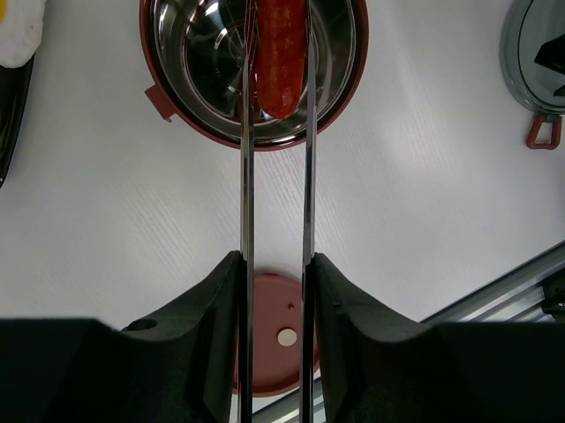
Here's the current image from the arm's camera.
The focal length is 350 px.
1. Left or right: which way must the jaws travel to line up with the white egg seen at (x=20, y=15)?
Should be left.
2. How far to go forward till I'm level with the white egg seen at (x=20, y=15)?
17.8cm or so.
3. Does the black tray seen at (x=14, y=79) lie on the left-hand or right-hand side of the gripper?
Left, as far as I can tell.
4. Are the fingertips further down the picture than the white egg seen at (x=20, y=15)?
Yes.
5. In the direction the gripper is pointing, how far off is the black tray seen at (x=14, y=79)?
16.2cm in the pointing direction.
